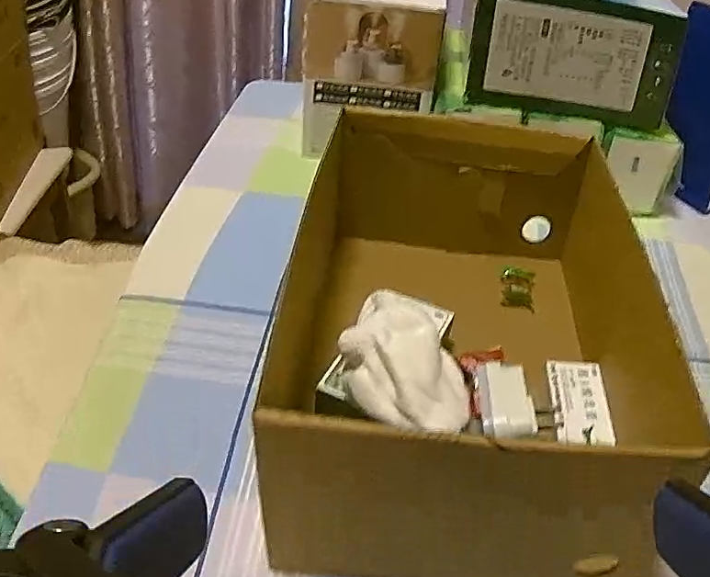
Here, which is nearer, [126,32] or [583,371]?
[583,371]

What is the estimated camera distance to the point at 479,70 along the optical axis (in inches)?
24.55

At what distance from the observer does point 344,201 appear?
0.600m

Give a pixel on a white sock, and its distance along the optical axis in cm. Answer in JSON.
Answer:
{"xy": [405, 370], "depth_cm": 39.1}

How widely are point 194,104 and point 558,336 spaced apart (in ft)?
4.836

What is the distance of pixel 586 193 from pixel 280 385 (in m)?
0.328

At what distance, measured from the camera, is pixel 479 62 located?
2.030ft

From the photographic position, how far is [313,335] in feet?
1.628

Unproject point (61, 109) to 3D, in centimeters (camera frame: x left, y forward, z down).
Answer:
(73.1, 154.9, -44.1)

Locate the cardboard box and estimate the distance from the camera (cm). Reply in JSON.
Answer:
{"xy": [478, 503], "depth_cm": 30.5}

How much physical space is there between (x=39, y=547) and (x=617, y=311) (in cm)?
42.3

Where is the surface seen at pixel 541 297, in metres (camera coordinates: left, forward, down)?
(-0.159, 0.571, 0.007)

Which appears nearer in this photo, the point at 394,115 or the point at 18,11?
the point at 394,115

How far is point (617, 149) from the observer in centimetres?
64.4

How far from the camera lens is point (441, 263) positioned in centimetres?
60.0

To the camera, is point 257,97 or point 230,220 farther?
point 257,97

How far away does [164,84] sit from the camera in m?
1.724

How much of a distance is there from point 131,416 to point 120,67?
4.793 feet

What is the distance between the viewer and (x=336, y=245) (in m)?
0.610
